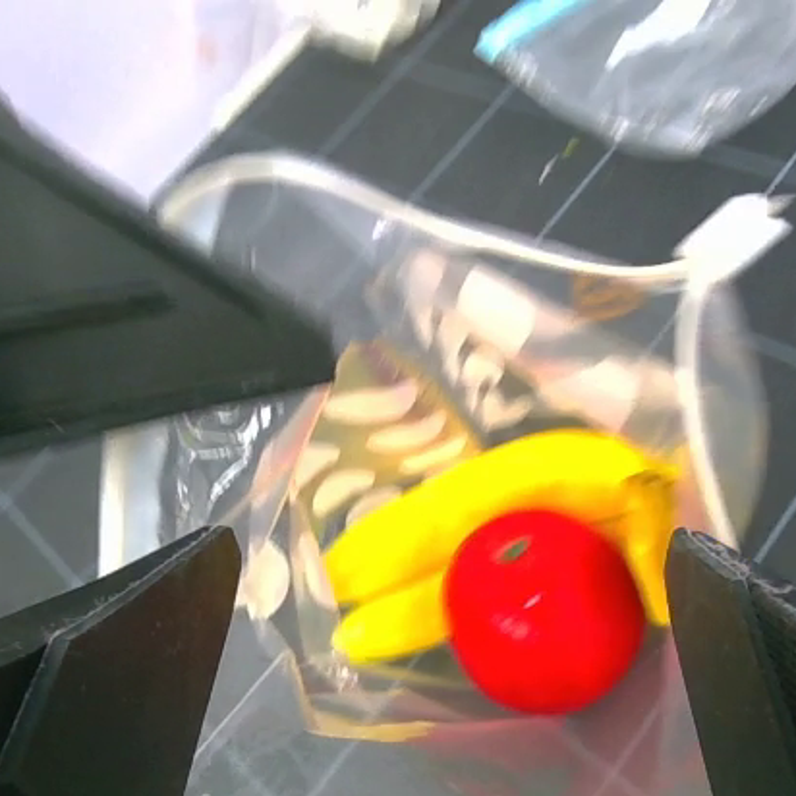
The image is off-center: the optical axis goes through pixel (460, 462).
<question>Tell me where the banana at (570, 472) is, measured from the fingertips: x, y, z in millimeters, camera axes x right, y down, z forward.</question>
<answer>(45, -14, 142)</answer>
